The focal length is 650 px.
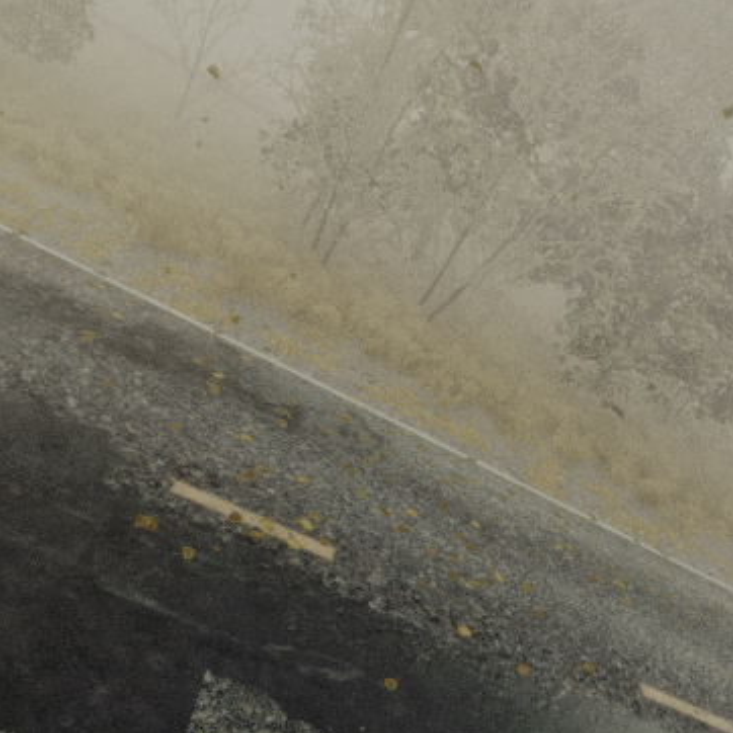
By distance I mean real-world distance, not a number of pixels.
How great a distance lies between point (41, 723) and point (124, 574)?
1.14 meters

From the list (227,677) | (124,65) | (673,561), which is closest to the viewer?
(227,677)

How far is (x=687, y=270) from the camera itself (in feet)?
45.0

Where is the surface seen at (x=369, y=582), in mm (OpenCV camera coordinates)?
(50, 1907, 5734)

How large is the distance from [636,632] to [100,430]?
6.16m

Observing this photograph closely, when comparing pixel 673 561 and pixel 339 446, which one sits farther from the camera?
pixel 673 561

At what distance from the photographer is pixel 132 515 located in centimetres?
509

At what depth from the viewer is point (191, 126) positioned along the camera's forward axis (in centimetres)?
1983

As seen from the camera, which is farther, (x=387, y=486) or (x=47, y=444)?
(x=387, y=486)

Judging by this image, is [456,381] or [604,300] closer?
[456,381]

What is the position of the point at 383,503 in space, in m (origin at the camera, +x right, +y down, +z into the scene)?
(0.21, 1.48, 7.02)

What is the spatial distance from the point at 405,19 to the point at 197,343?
7.11 metres

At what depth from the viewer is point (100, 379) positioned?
21.2 feet

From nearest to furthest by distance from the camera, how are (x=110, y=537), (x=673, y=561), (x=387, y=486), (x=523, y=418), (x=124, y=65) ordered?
(x=110, y=537)
(x=387, y=486)
(x=673, y=561)
(x=523, y=418)
(x=124, y=65)

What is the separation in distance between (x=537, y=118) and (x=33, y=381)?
1036 cm

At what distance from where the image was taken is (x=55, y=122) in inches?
530

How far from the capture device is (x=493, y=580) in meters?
6.74

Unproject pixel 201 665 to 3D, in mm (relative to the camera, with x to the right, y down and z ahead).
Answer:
(-1042, 1923, 4260)

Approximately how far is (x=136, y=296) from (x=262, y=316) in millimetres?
2415

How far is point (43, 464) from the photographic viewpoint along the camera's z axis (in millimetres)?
5109

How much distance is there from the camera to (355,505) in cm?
671

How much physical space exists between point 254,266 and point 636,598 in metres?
7.55

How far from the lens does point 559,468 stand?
11.6 meters
